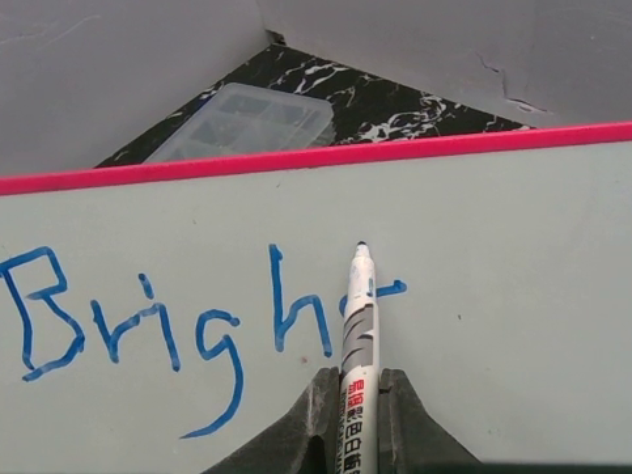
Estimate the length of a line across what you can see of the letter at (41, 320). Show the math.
Physical span ≈ 4.2 cm
Opposite edges: (21, 254), (57, 368)
Span in pixels = sqrt((57 - 21)^2 + (368 - 254)^2) = 120 px
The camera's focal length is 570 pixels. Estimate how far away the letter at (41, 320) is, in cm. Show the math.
Depth = focal length * physical span / span in pixels = 570 * 4.2 / 120 = 19.9 cm
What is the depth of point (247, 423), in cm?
20.8
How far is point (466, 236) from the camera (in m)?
0.184
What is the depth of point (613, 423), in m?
0.199
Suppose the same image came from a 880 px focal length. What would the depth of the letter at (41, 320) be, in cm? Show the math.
Depth = focal length * physical span / span in pixels = 880 * 4.2 / 120 = 30.8 cm
